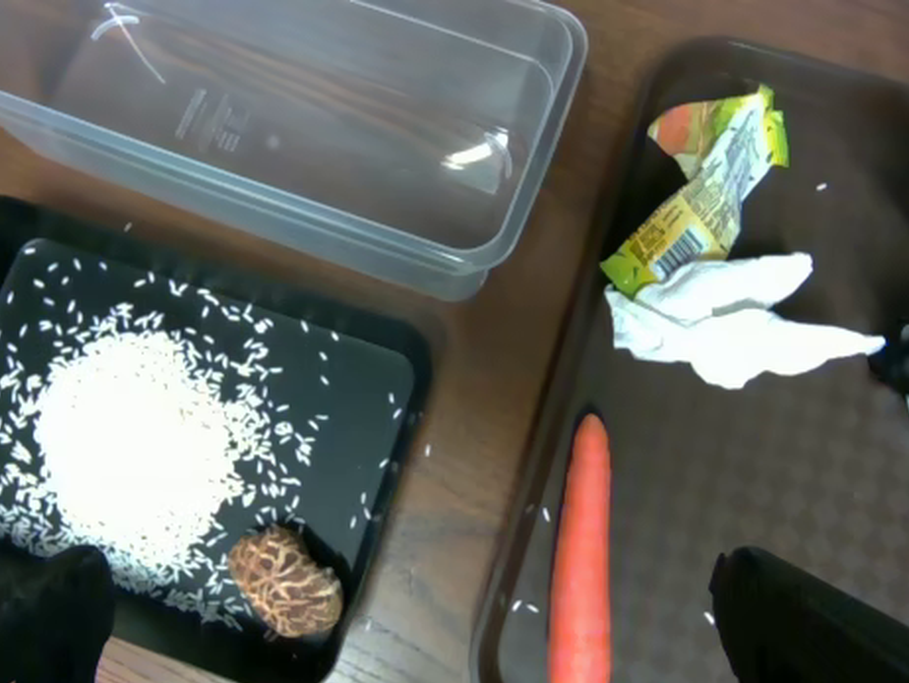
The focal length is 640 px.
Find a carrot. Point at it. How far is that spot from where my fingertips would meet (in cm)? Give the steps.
Where the fingertips would meet: at (412, 581), depth ≈ 9.5 cm
Carrot: at (581, 561), depth ≈ 31.4 cm
Ahead = object depth − fingertip depth = 31.4 − 9.5 = 21.9 cm
Right of the fingertips ≈ 8.1 cm
Down from the fingertips ≈ 6.8 cm
Distance = √(ahead² + right² + down²) = √(21.9² + 8.1² + 6.8²) = 24.3 cm
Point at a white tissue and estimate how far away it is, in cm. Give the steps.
Pixel: (699, 321)
Opposite edges: (729, 262), (757, 374)
Apparent span = √((757 − 729)² + (374 − 262)²) = 115 px
Real span ≈ 5.9 cm
Distance = focal length × real span / apparent span = 640 × 5.9 / 115 = 32.8 cm
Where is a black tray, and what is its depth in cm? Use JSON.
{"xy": [284, 668], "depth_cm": 32.1}
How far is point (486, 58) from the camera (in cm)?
32.8
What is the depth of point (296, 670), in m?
0.320
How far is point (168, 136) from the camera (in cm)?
38.9
